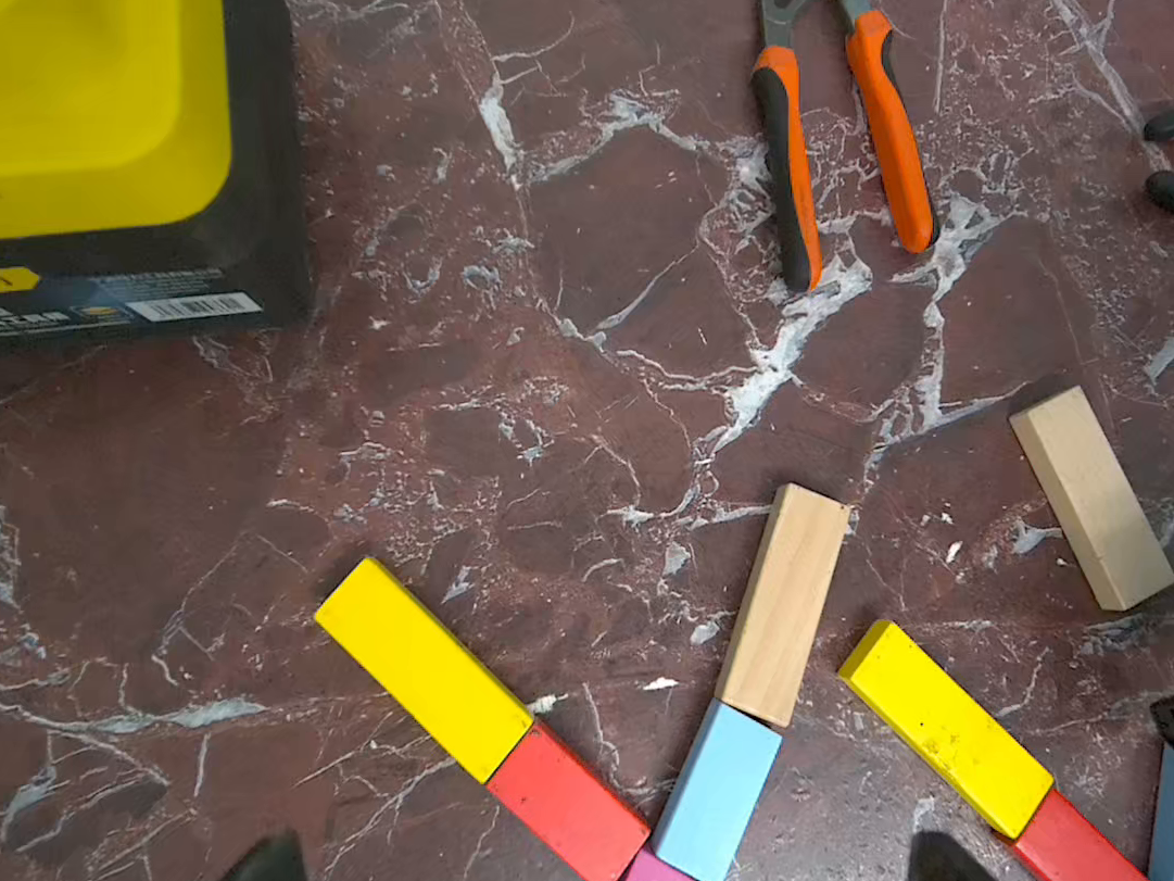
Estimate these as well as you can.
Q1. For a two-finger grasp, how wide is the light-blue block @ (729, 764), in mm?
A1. Just about 32 millimetres.

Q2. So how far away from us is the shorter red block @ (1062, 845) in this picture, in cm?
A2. About 29.9 centimetres from the camera.

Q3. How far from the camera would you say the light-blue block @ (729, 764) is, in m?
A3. Close to 0.291 metres.

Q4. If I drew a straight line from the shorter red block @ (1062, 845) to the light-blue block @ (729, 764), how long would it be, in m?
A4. My estimate is 0.142 metres.

